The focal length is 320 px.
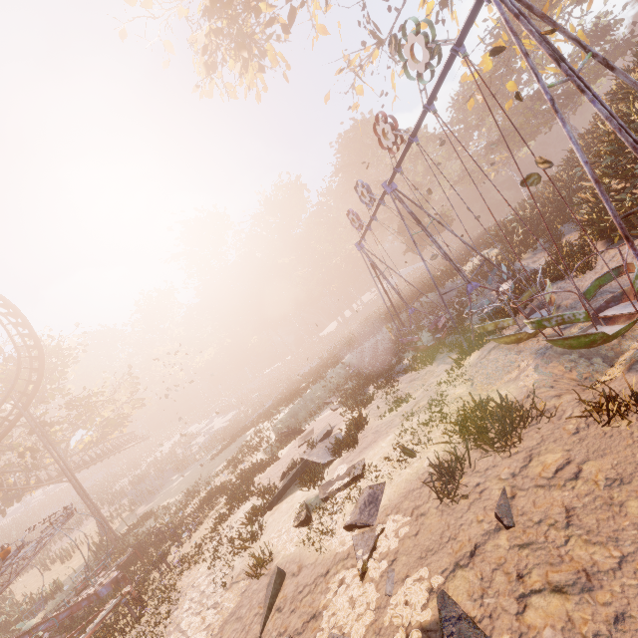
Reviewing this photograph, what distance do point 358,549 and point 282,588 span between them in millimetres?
1984

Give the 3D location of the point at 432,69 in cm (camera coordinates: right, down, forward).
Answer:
(235, -520, 664)

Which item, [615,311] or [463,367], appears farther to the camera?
[463,367]

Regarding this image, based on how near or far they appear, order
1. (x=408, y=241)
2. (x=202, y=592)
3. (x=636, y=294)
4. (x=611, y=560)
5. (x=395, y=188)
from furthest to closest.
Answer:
(x=408, y=241), (x=395, y=188), (x=202, y=592), (x=636, y=294), (x=611, y=560)

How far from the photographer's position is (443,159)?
169 ft

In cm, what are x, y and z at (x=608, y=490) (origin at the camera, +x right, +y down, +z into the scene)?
(328, 195, 362)

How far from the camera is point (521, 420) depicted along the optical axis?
5.47 meters

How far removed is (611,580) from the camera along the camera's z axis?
114 inches

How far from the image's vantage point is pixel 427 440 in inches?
292

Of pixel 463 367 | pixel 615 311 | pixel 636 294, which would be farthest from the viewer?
pixel 463 367

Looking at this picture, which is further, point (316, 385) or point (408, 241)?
point (408, 241)

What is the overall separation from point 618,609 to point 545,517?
115cm

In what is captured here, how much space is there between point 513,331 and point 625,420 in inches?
207

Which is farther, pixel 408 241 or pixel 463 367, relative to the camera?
pixel 408 241

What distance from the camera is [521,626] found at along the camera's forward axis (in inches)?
121

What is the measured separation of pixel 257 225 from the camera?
222ft

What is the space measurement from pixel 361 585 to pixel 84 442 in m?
41.9

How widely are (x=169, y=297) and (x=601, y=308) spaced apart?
70650 millimetres

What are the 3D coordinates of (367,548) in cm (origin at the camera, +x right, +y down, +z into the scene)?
(82, 391, 543)

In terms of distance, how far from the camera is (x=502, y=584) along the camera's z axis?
138 inches

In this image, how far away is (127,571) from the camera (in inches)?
569

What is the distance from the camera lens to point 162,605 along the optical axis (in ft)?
28.2

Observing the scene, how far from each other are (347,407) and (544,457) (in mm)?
11051
